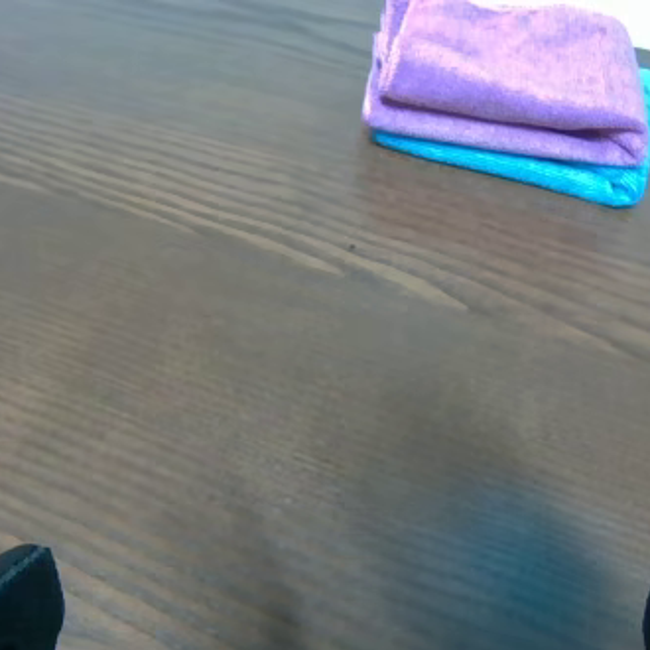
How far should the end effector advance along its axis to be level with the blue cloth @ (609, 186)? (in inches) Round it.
The approach-axis offset between the TCP and the blue cloth @ (609, 186) is 11 in.
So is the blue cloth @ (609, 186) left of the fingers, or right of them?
The side of the gripper that the blue cloth @ (609, 186) is on is the right.
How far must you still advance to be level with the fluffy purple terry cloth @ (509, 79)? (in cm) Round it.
The forward distance from the fingertips along the approach axis to the fluffy purple terry cloth @ (509, 79) is 29 cm.
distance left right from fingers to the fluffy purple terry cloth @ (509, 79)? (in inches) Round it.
To be in line with the fluffy purple terry cloth @ (509, 79), the fingertips should slide 3 in to the right.
